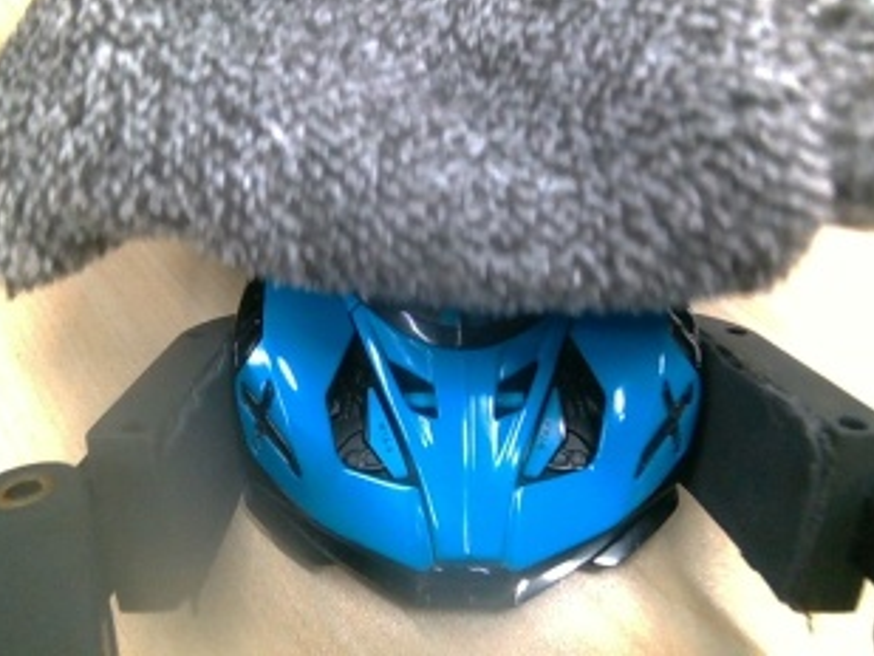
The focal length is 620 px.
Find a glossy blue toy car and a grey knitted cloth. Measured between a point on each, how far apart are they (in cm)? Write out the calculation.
Glossy blue toy car: at (468, 439), depth ≈ 7.1 cm
Grey knitted cloth: at (473, 142), depth ≈ 6.9 cm
Difference in the image plane ≈ 3.4 cm
Depth difference = 7.1 - 6.9 = 0.2 cm
Straight-line distance = √(difference in the image plane² + depth difference²) = √(3.4² + 0.2²) = 3.4 cm
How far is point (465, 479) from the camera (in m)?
0.070
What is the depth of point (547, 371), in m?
0.072
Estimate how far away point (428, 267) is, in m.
0.063
